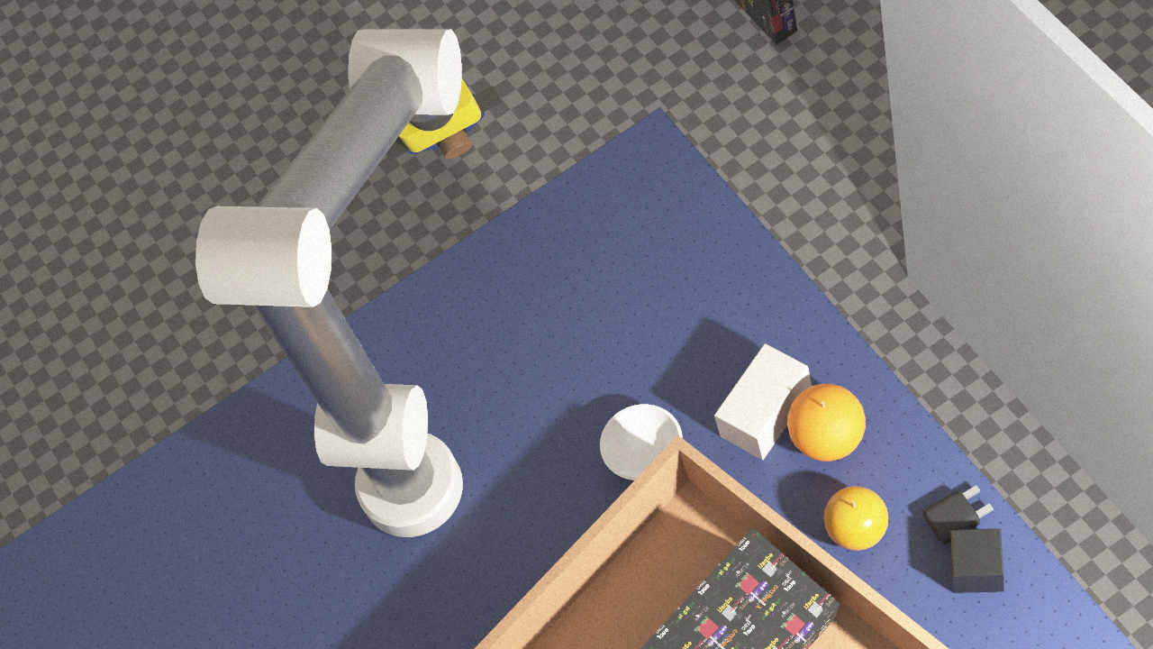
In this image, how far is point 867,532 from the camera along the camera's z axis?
6.299 ft

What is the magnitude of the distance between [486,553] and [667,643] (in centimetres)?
24.5

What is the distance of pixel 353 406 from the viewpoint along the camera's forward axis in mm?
1848

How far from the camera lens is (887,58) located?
2.450m

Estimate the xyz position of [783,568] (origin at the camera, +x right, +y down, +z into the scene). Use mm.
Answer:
(187, 221, 1884)

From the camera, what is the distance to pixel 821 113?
10.088 feet

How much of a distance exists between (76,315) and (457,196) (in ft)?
1.994

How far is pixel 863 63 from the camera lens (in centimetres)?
310.2

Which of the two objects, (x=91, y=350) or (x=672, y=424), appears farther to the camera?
(x=91, y=350)

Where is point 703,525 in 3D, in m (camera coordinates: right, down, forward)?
(0.122, 0.193, 2.000)

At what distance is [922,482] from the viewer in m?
1.981

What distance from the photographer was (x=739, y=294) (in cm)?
211.4

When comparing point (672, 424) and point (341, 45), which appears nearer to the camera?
point (672, 424)

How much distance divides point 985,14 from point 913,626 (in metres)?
0.656

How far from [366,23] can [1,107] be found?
61.5 cm

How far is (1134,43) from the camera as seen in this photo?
302.9 cm

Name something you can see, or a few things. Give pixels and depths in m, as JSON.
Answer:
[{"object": "cube", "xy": [977, 561], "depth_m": 1.887}, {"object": "plug", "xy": [954, 514], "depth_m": 1.939}]

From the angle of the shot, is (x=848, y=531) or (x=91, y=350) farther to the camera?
(x=91, y=350)
